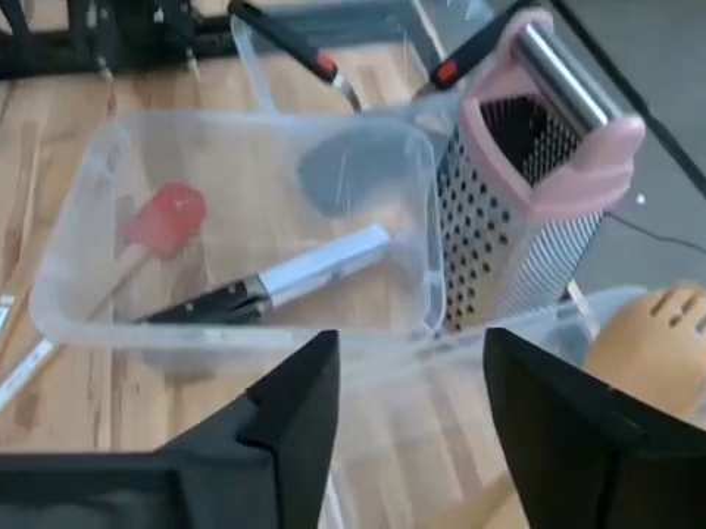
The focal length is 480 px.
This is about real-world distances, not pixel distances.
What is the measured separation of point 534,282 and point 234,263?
0.963 feet

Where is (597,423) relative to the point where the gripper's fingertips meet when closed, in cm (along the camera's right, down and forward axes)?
(1.8, 0.3, -4.7)

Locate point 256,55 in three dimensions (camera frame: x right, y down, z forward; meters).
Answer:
(-0.089, -0.194, 0.440)

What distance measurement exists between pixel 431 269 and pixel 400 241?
0.633 ft

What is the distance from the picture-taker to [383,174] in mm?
410

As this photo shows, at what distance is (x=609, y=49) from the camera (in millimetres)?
2244

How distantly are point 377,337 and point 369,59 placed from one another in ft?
1.713

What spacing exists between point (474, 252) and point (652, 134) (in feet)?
6.671

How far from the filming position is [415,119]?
397 mm

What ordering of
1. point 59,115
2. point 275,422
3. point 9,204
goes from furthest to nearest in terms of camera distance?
point 59,115 → point 9,204 → point 275,422

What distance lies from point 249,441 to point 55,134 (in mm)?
643

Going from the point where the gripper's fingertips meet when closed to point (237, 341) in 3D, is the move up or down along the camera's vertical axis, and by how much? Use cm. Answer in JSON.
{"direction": "down", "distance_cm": 2.8}

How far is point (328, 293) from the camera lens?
47.5cm

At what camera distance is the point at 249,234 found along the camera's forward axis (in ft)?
1.673

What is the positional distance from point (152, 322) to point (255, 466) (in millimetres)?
369

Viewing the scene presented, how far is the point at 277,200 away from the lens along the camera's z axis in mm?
536

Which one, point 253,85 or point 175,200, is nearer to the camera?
point 253,85

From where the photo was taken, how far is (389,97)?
0.638 meters

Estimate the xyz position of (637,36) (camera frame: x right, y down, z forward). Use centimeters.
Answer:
(144.1, -115.9, 231.7)

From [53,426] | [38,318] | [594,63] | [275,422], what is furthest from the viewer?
[594,63]

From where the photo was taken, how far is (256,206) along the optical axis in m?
0.531

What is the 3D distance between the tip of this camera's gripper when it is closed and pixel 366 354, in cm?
17.7

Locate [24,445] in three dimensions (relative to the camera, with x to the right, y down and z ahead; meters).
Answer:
(-0.264, 0.146, 0.388)

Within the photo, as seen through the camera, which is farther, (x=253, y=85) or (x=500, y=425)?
(x=253, y=85)

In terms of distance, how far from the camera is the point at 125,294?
1.529ft

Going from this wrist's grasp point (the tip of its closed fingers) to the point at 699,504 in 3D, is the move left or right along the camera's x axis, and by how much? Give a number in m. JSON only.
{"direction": "right", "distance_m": 0.018}
